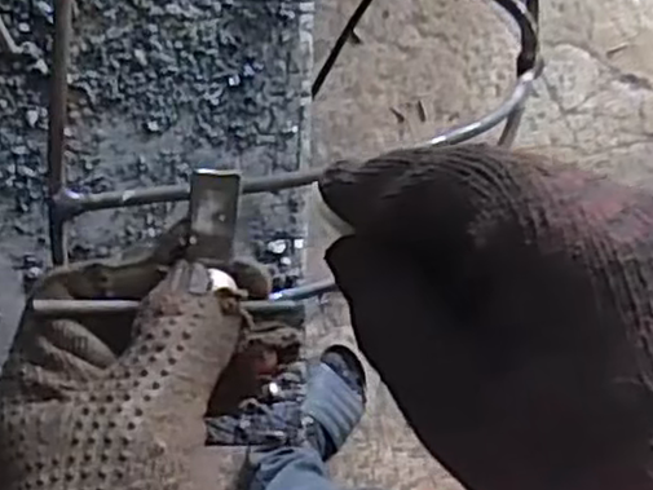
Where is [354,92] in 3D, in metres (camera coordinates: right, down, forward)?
(0.039, -0.224, 1.341)

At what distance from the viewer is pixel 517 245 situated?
0.222m

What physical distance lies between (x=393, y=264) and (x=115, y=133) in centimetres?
15.3

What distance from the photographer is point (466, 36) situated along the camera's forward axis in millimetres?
1394

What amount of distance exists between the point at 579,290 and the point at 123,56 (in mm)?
215

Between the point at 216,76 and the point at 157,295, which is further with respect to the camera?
the point at 216,76

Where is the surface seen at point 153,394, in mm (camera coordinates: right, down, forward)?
(-50, 43, 250)

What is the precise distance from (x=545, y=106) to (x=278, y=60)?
1.107 meters

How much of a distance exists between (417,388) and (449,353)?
15mm

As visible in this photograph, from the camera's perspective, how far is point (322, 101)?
1334 millimetres

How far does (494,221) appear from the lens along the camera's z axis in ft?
0.735

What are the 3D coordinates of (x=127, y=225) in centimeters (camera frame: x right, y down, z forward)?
(-8.0, -0.8, 35.0)

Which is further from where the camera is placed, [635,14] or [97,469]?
[635,14]

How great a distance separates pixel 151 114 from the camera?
35.7 cm

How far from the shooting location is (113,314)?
27.7 centimetres

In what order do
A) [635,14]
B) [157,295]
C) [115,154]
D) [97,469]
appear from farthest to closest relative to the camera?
1. [635,14]
2. [115,154]
3. [157,295]
4. [97,469]

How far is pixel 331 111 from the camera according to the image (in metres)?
1.335

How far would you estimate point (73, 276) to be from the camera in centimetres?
28.0

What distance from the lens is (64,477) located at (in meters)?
0.246

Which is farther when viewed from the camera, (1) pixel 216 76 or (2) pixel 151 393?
(1) pixel 216 76

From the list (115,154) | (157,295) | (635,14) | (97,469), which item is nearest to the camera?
(97,469)

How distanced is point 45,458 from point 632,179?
1327mm

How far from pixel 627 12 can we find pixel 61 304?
54.41 inches
